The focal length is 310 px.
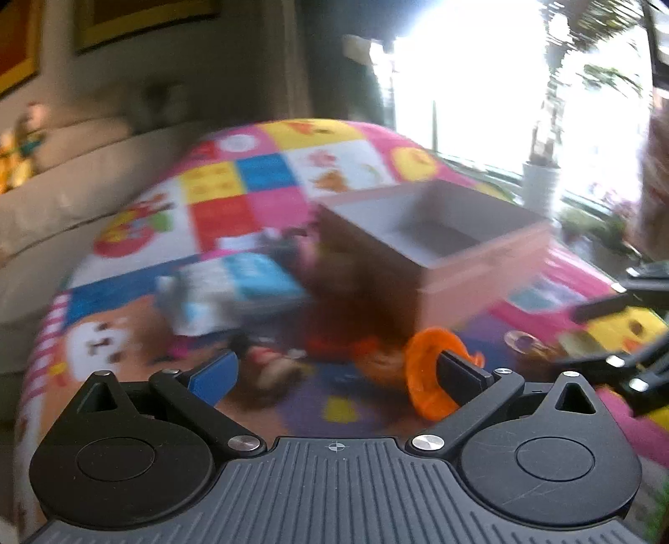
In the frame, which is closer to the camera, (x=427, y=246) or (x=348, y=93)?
(x=427, y=246)

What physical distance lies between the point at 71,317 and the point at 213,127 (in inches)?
41.02

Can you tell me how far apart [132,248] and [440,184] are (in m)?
0.443

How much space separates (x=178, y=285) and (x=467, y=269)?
0.238m

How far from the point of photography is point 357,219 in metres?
0.388

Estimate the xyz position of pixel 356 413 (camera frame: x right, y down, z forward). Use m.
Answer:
(0.014, 0.086, 0.184)

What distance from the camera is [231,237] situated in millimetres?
428

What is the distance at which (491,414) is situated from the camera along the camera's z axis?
0.067m

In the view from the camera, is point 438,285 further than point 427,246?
No

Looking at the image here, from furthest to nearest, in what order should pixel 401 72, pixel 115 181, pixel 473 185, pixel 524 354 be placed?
pixel 401 72, pixel 115 181, pixel 473 185, pixel 524 354

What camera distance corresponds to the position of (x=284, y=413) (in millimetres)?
188

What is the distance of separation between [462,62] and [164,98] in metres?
2.309

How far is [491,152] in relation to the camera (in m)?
2.215

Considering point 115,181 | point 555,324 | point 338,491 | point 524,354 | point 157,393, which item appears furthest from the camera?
point 115,181

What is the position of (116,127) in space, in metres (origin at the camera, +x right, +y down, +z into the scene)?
(-0.862, -0.584, 0.904)

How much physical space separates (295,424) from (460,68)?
2873 mm

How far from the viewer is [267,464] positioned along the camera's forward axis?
5.1cm

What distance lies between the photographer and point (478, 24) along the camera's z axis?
1664 mm

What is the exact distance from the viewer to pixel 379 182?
59.1cm

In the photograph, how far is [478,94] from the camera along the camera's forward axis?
81.44 inches

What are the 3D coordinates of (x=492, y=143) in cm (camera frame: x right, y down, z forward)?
(129.2, -108.8, 217.3)

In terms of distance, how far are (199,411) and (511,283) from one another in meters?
0.284

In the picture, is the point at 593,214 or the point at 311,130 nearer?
the point at 311,130
